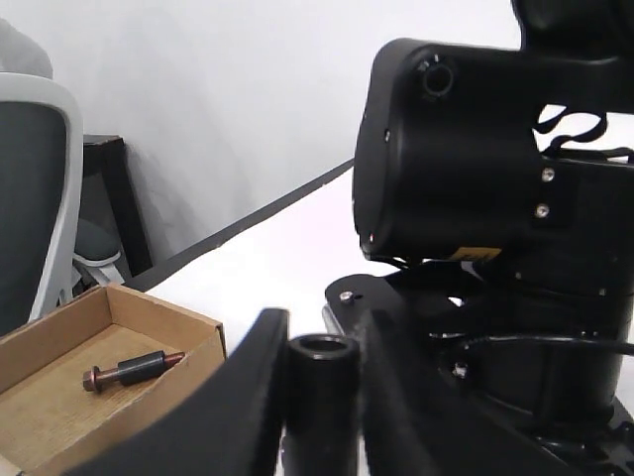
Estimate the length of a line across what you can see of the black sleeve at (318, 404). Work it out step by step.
Actual size ≈ 1.5 cm
Endpoints: (287, 404), (356, 406)
Apparent size = √((356 − 287)² + (406 − 404)²) = 69 px
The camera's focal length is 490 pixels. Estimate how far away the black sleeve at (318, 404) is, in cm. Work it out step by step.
Depth = focal length × actual size ÷ apparent size = 490 × 1.5 ÷ 69 = 10.7 cm
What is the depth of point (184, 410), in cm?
7.4
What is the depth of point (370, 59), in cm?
78.3
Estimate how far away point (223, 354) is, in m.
0.382
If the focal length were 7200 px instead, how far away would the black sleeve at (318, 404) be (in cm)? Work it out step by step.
Depth = focal length × actual size ÷ apparent size = 7200 × 1.5 ÷ 69 = 156.5 cm
